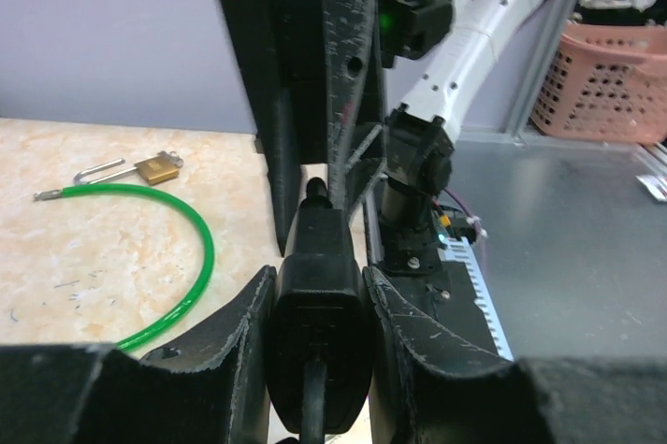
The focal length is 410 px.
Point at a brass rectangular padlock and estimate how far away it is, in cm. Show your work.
Location: (157, 168)
Endpoints: (74, 183), (182, 163)
Span in pixels = sqrt((182 - 74)^2 + (183 - 163)^2) = 110 px
True span: about 15.3 cm
Depth = focal length * true span / span in pixels = 410 * 15.3 / 110 = 57.0 cm
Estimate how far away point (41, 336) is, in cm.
38.5
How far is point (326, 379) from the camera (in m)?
0.101
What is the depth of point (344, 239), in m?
0.120
